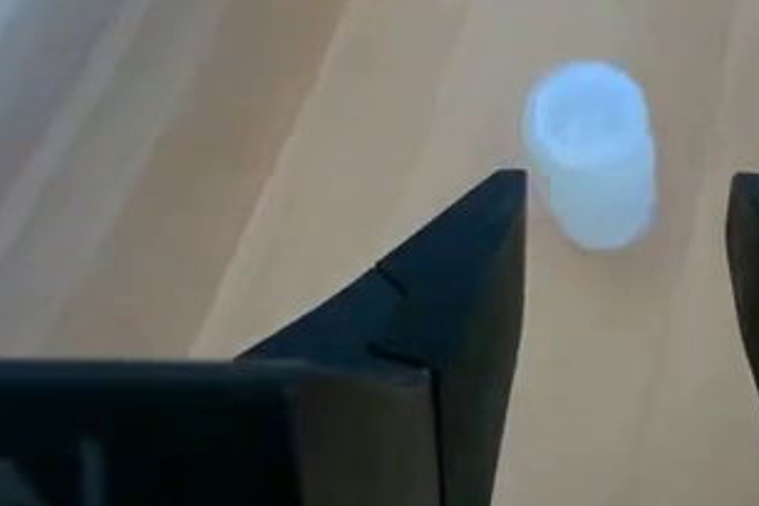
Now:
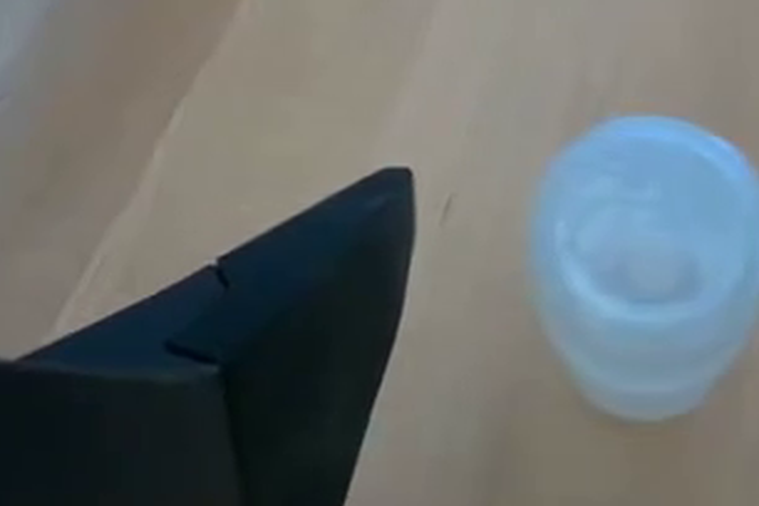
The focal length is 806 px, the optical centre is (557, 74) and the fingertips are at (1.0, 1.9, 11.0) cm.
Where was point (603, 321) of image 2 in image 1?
[562, 170]
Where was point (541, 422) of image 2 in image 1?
[545, 267]
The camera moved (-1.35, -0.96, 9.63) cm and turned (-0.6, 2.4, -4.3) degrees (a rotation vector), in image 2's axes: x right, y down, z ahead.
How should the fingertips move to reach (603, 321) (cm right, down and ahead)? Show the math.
In image 1: (562, 170)
Lens distortion: small
Corrected for the turn = (562, 170) rotated by (0.6, -2.4, 4.3) degrees = (521, 160)
Disparity in y = 160 − 321 = -161 px
Pixels from centre = 160 − 74 = 86 px
Depth = (focal length × move down − pixels from centre × move ahead) / disparity = (806 × (-0.96) − 86 × 9.63) / (-161) = (-773.76 − 828.18) / (-161) = -1601.94 / (-161) = 9.9 cm
Right of the camera = (x − centre x) × depth / focal length = (603 − 557) × 9.9 / 806 = 0.6 cm
Down from the camera = (y − centre y) × depth / focal length = (321 − 74) × 9.9 / 806 = 3.0 cm
From the fingertips = (right, down, depth) − fingertips = (0.6, 3.0, 9.9) − (1.0, 1.9, 11.0) = (-0.4, 1.1, -1.1) cm
Between the fingers? yes
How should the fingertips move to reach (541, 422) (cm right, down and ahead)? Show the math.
In image 1: (545, 267)
Lens distortion: small
Corrected for the turn = (545, 267) rotated by (0.6, -2.4, 4.3) degrees = (497, 256)
Disparity in y = 256 − 422 = -166 px
Pixels from centre = 256 − 74 = 182 px
Depth = (focal length × move down − pixels from centre × move ahead) / disparity = (806 × (-0.96) − 182 × 9.63) / (-166) = (-773.76 − 1752.66) / (-166) = -2526.42 / (-166) = 15.2 cm
Right of the camera = (x − centre x) × depth / focal length = (541 − 557) × 15.2 / 806 = -0.3 cm
Down from the camera = (y − centre y) × depth / focal length = (422 − 74) × 15.2 / 806 = 6.6 cm
From the fingertips = (right, down, depth) − fingertips = (-0.3, 6.6, 15.2) − (1.0, 1.9, 11.0) = (-1.3, 4.7, 4.2) cm
Between the fingers? no
